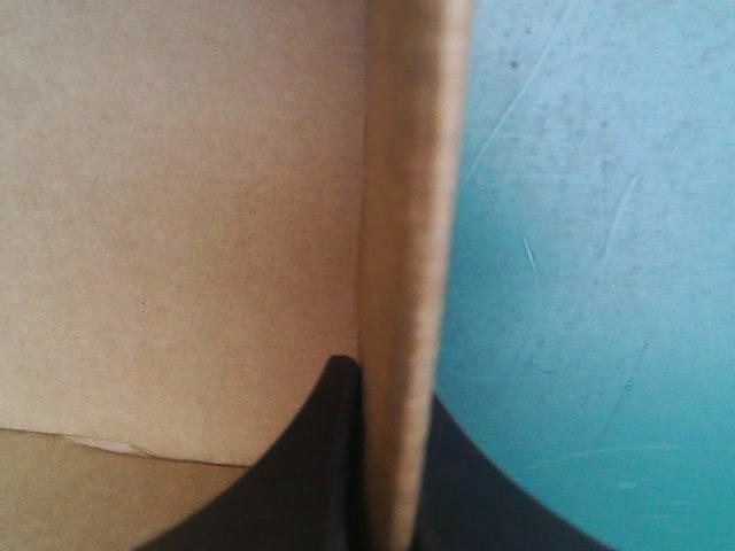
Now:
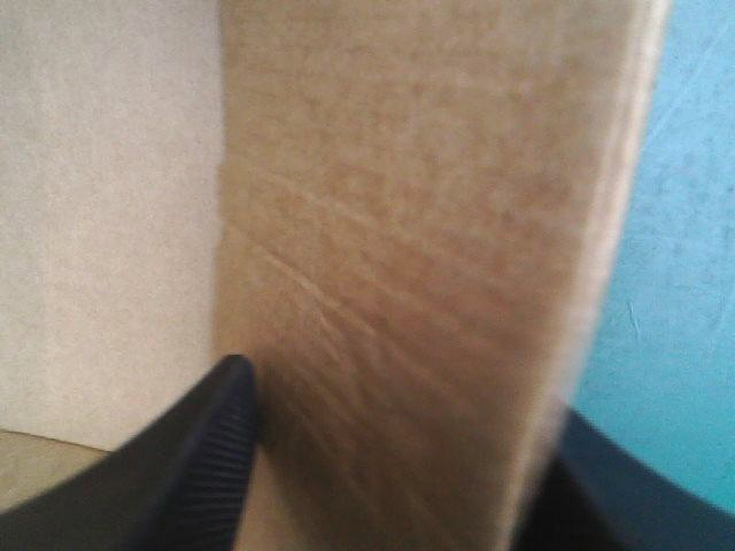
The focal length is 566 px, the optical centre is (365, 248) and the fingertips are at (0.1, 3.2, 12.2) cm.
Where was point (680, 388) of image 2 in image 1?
[576, 316]
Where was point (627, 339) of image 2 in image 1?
[524, 274]
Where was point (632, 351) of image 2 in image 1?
[529, 285]
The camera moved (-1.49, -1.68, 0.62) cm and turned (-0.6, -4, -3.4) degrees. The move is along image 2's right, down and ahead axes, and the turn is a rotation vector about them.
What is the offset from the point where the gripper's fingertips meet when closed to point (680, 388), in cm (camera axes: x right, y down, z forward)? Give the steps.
In image 1: (576, 316)
Lens distortion: small
With the camera's turn undone = (576, 316) rotated by (0.6, 4, 3.4) degrees = (618, 326)
Disparity in x = 618 - 680 = -62 px
Pixels from centre = 618 - 365 = 253 px
Depth = (focal length · move right - pixels from centre · move ahead) / disparity = (566 · (-1.49) - 253 · 0.62) / (-62) = (-843.34 - 156.86) / (-62) = -1000.2 / (-62) = 16.1 cm
Right of the camera ≈ 8.8 cm
Down from the camera ≈ 3.9 cm
Offset = (right, down, depth) - fingertips = (8.8, 3.9, 16.1) - (0.1, 3.2, 12.2) = (8.7, 0.7, 3.9) cm
Would closing now pinch that exact spot? no
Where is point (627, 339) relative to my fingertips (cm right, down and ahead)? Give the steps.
In image 1: (524, 274)
Lens distortion: small
With the camera's turn undone = (524, 274) rotated by (0.6, 4, 3.4) degrees = (566, 279)
Disparity in x = 566 - 627 = -61 px
Pixels from centre = 566 - 365 = 201 px
Depth = (focal length · move right - pixels from centre · move ahead) / disparity = (566 · (-1.49) - 201 · 0.62) / (-61) = (-843.34 - 124.62) / (-61) = -967.96 / (-61) = 15.9 cm
Right of the camera = (x - centre x) · depth / focal length = (627 - 365) · 15.9 / 566 = 7.4 cm
Down from the camera = (y - centre y) · depth / focal length = (339 - 248) · 15.9 / 566 = 2.6 cm
Offset = (right, down, depth) - fingertips = (7.4, 2.6, 15.9) - (0.1, 3.2, 12.2) = (7.3, -0.6, 3.7) cm
Would closing now pinch that exact spot? no
